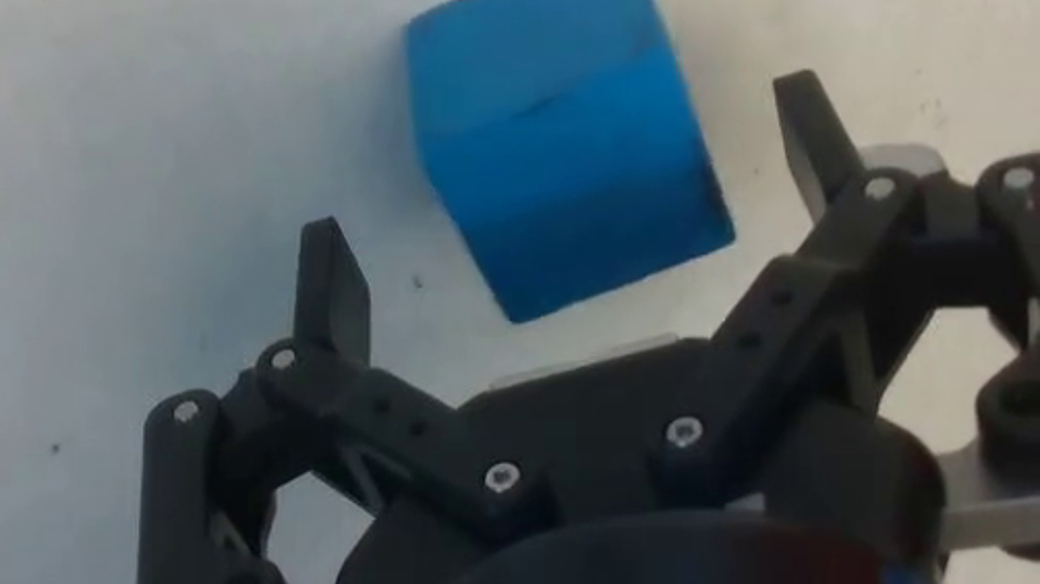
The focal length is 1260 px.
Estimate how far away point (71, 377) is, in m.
0.333
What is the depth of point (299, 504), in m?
0.369
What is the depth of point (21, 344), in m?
0.324
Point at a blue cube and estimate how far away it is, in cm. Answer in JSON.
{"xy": [564, 127], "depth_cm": 22.7}
